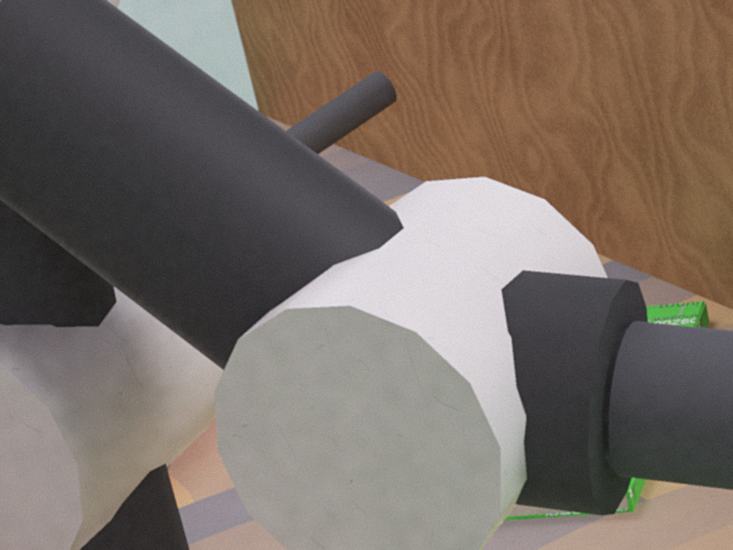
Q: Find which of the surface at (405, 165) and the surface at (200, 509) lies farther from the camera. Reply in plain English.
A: Comparing how far the surface at (405, 165) and the surface at (200, 509) are from the camera, the farther is the surface at (405, 165).
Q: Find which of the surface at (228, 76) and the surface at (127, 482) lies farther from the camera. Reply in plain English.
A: Comparing how far the surface at (228, 76) and the surface at (127, 482) are from the camera, the farther is the surface at (228, 76).
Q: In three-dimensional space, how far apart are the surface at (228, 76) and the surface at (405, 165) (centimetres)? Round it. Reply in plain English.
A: The distance separating the surface at (228, 76) and the surface at (405, 165) is roughly 188 cm.
